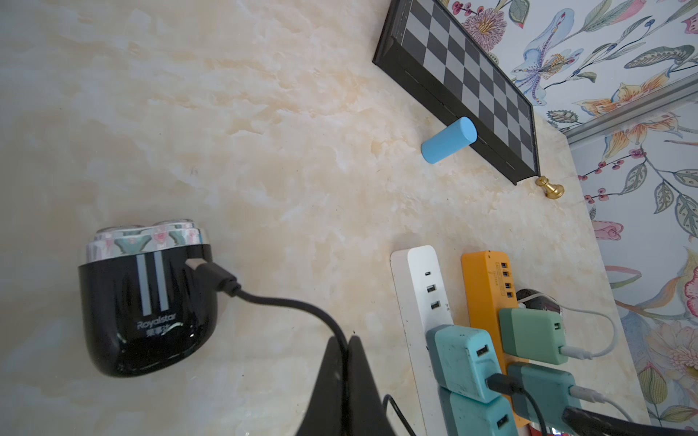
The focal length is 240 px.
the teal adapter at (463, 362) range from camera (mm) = 174
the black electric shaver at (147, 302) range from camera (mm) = 118
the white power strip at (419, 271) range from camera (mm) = 222
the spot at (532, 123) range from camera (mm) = 437
